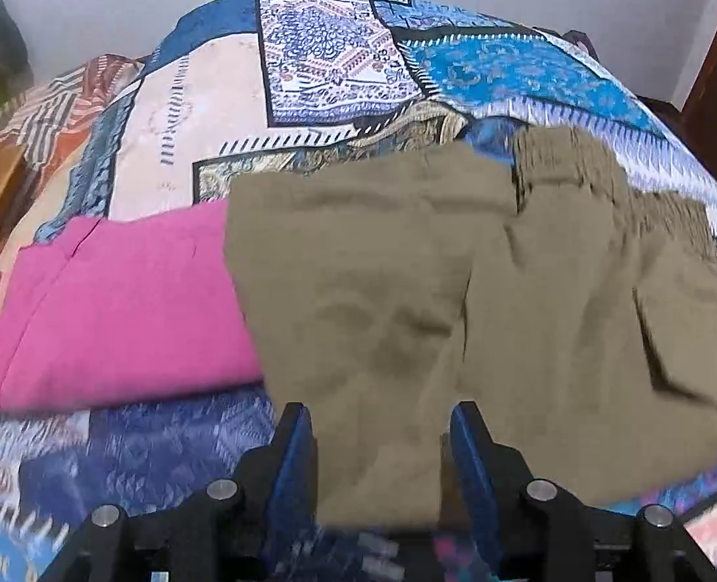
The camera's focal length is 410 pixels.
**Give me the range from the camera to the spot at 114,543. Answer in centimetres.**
Around 5.5 cm.

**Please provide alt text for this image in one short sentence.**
A two-fingered gripper is positioned before an olive-brown garment and a folded pink one on a patchwork bedspread.

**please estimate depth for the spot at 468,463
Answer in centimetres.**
About 9.1 cm.

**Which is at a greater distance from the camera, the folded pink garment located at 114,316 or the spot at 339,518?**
I think the folded pink garment located at 114,316.

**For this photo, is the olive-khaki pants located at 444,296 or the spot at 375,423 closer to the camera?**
Looks like the spot at 375,423.

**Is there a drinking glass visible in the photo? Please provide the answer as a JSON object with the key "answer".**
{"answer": "no"}

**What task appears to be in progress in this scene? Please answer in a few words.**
Folding clothes on a bed

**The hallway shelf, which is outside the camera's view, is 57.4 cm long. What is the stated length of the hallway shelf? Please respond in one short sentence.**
The hallway shelf is stated to be 57.4 cm long.

